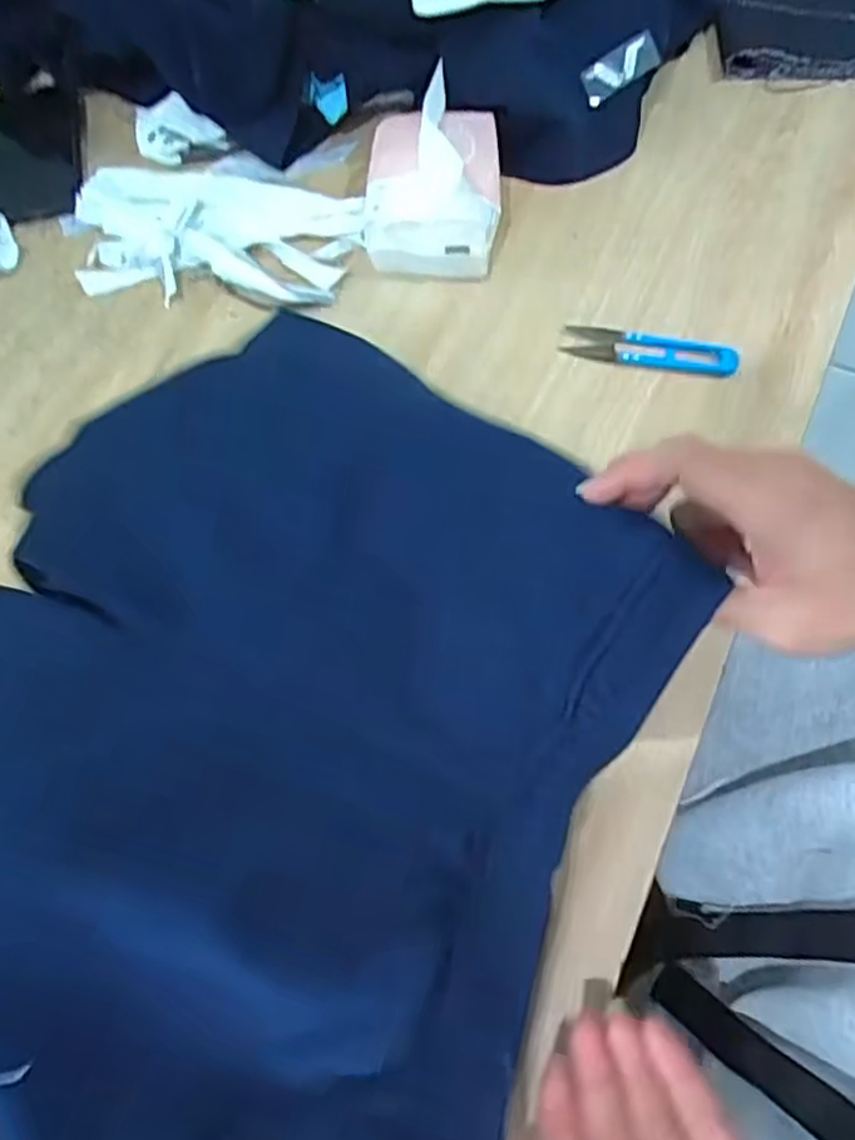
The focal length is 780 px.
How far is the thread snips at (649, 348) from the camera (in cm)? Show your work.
Edges: (562, 343), (740, 367)
Real size ≈ 12.6 cm
Size in pixels = √((740 - 562)² + (367 - 343)²) = 180 px
Distance from the camera = focal length · real size / size in pixels = 780 · 12.6 / 180 = 54.6 cm
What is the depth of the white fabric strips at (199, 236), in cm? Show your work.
Edges: (75, 221), (362, 221)
Real size ≈ 22.7 cm
Size in pixels = 362 - 75 = 287 px
Distance from the camera = focal length · real size / size in pixels = 780 · 22.7 / 287 = 61.7 cm
